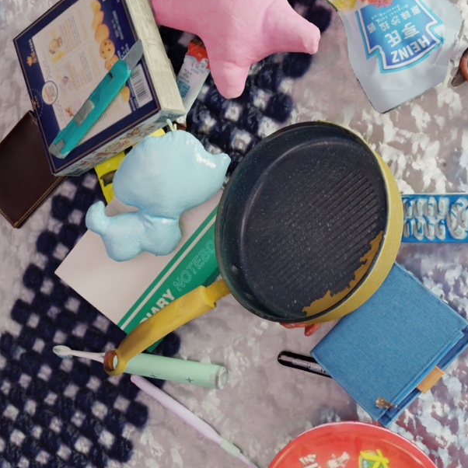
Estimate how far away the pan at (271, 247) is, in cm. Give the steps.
Opposite edges: (296, 123), (119, 374)
True size across the line of sight ≈ 30.7 cm
Apparent size = √((296 - 119)² + (374 - 123)²) = 307 px
Focal length ≈ 710 px
Distance from the camera = focal length · true size / apparent size = 710 · 30.7 / 307 = 71.0 cm
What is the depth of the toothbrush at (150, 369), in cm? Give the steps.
Opposite edges: (52, 350), (226, 378)
True size across the line of sight ≈ 20.7 cm
Apparent size = √((226 - 52)² + (378 - 350)²) = 176 px
Distance from the camera = focal length · true size / apparent size = 710 · 20.7 / 176 = 83.5 cm
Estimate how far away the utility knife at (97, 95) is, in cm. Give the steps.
Opposite edges: (142, 47), (54, 156)
True size across the line of sight ≈ 15.0 cm
Apparent size = √((142 - 54)² + (156 - 47)²) = 140 px
Distance from the camera = focal length · true size / apparent size = 710 · 15.0 / 140 = 76.1 cm
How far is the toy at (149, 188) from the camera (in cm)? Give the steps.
Opposite edges: (197, 139), (108, 255)
True size across the line of sight ≈ 15.6 cm
Apparent size = √((197 - 108)² + (255 - 139)²) = 146 px
Distance from the camera = focal length · true size / apparent size = 710 · 15.6 / 146 = 75.9 cm
